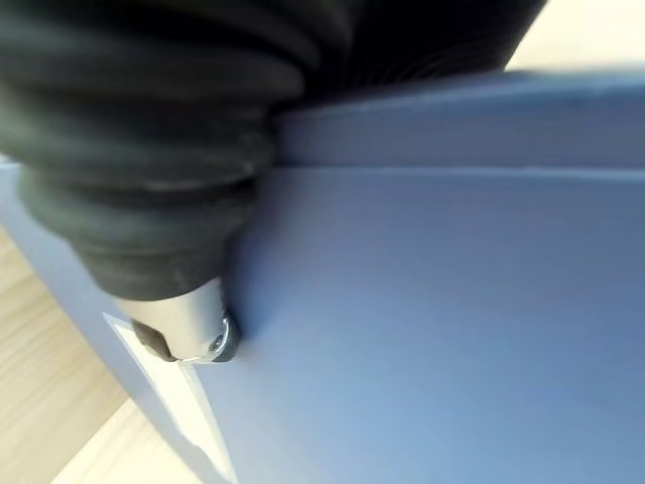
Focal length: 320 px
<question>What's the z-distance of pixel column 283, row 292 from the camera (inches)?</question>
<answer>It's roughly 3.3in from the lens.</answer>
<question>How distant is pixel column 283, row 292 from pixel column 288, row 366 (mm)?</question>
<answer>Just about 32mm.</answer>
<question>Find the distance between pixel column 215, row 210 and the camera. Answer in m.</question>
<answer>About 0.065m from the camera.</answer>
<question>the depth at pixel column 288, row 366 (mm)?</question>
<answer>Somewhere near 104mm.</answer>
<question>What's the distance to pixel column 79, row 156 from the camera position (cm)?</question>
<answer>It's roughly 4.9cm from the lens.</answer>
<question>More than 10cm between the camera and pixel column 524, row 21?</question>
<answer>no</answer>
